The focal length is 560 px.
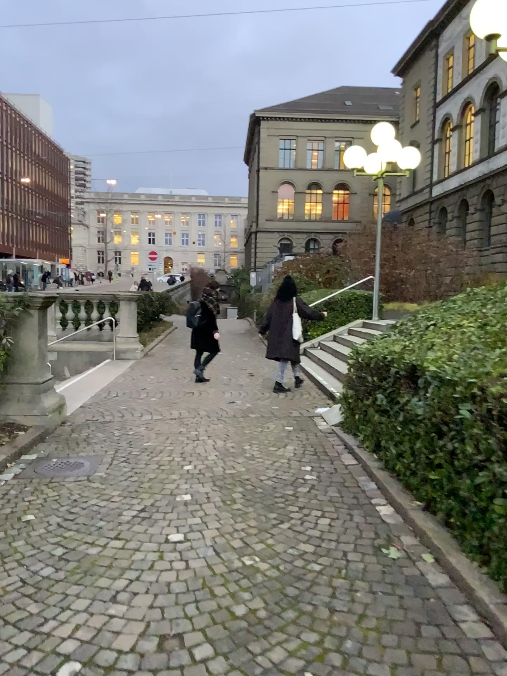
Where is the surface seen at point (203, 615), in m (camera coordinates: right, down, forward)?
(-0.22, 1.28, 2.51)

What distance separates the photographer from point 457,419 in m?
3.19

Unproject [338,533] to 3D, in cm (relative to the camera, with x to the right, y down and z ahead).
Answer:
(51, 121, 332)

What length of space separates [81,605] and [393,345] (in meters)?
3.15

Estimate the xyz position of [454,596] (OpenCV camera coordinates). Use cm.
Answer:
(95, 125, 262)

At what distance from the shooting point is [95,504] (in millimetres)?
3766

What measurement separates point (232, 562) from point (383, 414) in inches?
80.1

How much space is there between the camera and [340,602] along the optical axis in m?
2.61

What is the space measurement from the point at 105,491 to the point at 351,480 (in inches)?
71.3

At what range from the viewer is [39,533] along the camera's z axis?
3357 mm

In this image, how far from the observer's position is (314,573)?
2.87 m

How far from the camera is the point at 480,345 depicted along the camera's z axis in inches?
141

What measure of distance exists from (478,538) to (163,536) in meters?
1.73

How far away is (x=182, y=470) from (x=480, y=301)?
114 inches

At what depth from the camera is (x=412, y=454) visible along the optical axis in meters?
3.79

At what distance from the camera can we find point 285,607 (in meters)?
2.57

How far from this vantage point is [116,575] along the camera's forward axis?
2.84 meters
